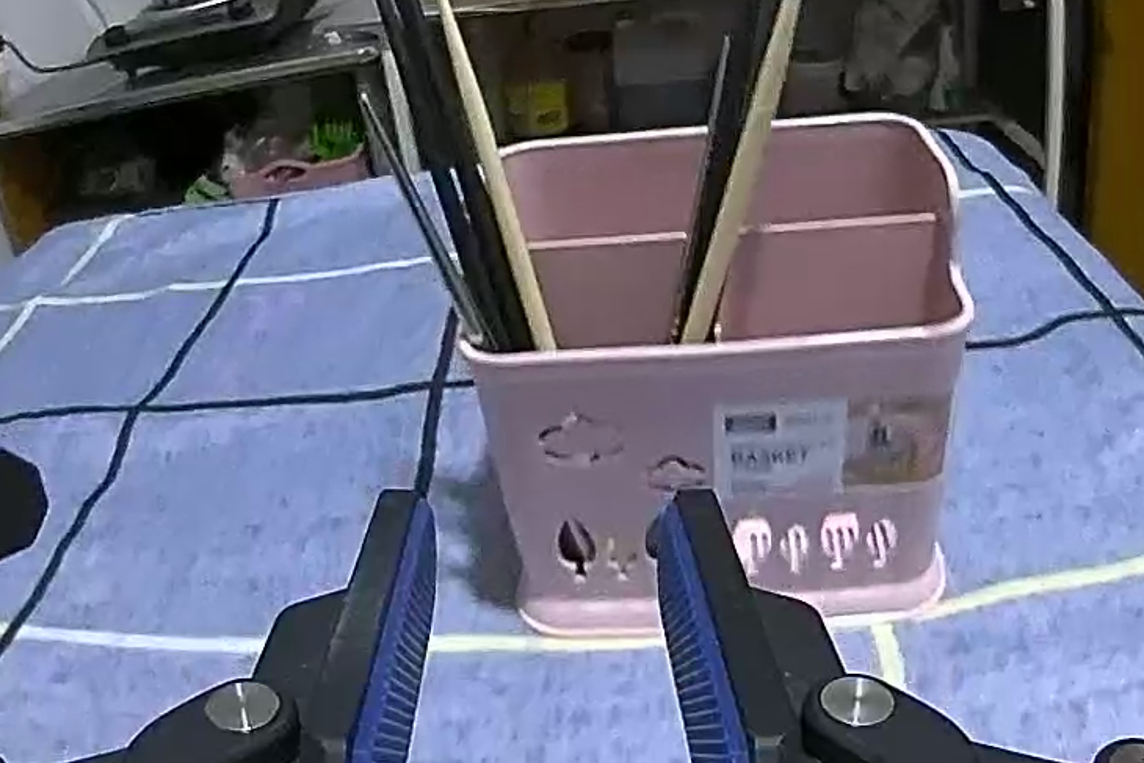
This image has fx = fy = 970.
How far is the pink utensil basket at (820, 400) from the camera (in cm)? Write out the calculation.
Physical size ≈ 13.6 cm
Opposite edges: (478, 393), (961, 357)
Apparent size = √((961 - 478)² + (393 - 357)²) = 484 px
Distance from the camera = focal length × physical size / apparent size = 970 × 13.6 / 484 = 27.3 cm
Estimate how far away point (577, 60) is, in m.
1.655
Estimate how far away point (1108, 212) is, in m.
1.447
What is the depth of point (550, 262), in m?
0.300
